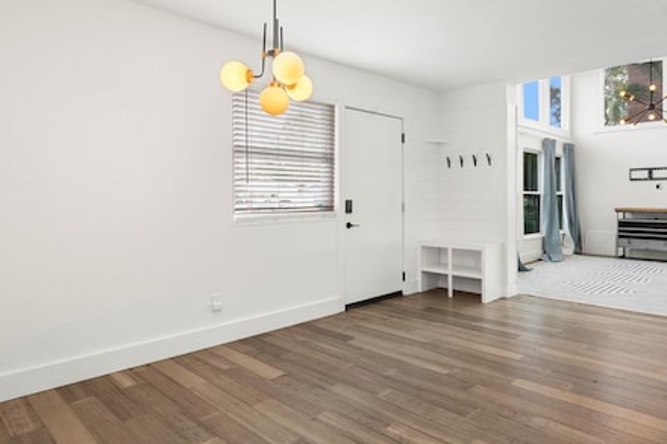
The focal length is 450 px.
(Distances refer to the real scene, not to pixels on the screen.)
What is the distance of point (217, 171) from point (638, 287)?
5.21 m

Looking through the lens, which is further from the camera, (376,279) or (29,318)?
(376,279)

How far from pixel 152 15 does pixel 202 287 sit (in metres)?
2.09

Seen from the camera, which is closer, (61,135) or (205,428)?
(205,428)

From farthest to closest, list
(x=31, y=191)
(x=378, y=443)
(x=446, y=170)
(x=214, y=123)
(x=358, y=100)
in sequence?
1. (x=446, y=170)
2. (x=358, y=100)
3. (x=214, y=123)
4. (x=31, y=191)
5. (x=378, y=443)

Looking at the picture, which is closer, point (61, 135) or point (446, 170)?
point (61, 135)

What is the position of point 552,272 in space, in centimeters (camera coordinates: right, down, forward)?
(339, 76, 673)

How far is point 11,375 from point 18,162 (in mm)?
1287

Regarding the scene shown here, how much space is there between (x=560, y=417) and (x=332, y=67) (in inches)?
143

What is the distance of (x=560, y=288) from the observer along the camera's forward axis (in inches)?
218

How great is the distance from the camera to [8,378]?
2972mm

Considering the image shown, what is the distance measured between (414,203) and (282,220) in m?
2.02

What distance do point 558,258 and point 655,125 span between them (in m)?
3.00

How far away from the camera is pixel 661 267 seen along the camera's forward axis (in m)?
6.75

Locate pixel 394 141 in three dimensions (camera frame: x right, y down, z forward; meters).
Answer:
(0.75, -0.96, 5.28)

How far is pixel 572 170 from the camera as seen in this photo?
8.51m

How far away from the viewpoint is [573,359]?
10.5 ft

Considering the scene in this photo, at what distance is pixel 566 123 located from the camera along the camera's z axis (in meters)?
8.65

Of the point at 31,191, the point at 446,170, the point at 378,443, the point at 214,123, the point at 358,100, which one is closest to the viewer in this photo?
the point at 378,443

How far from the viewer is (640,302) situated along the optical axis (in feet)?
15.4

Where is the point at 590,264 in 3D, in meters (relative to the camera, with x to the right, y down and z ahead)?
(4.34, 0.70, 7.27)

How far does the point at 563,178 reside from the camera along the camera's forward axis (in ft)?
28.0

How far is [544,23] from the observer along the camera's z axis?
134 inches
